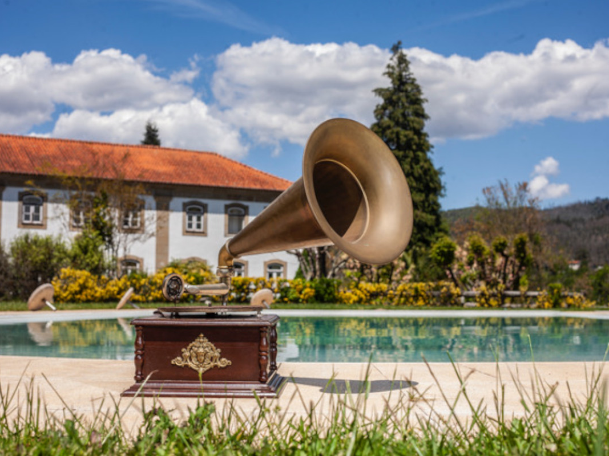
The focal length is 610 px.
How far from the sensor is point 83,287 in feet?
52.9

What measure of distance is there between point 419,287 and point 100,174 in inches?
502

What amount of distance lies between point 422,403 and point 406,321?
8.92 meters

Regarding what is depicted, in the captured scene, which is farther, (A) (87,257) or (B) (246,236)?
(A) (87,257)

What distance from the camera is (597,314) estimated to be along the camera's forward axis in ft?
44.0

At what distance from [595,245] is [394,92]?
16.6 m

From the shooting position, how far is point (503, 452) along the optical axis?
5.49 feet

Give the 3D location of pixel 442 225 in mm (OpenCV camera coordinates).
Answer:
(6966, -130, 30789)

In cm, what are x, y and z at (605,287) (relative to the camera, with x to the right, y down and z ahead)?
(926, 184, 1865)

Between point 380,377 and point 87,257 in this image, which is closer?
point 380,377

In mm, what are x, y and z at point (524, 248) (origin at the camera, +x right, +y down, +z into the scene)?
(5900, 558, 16254)

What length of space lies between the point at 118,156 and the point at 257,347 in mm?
22695

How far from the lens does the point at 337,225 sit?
3896 mm

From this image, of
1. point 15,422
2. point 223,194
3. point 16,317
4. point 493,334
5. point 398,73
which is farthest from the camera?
point 398,73

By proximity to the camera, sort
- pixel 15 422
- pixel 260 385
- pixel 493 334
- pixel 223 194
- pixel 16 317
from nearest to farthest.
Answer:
pixel 15 422
pixel 260 385
pixel 493 334
pixel 16 317
pixel 223 194

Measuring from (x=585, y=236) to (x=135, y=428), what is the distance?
4140 centimetres

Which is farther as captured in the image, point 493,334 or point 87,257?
point 87,257

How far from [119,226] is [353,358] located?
15.1 meters

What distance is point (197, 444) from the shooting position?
172 cm

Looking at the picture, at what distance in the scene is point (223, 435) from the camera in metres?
2.07

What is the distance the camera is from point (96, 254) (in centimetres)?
1775

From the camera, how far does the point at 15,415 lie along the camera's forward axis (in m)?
2.95

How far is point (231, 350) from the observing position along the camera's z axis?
12.6 ft
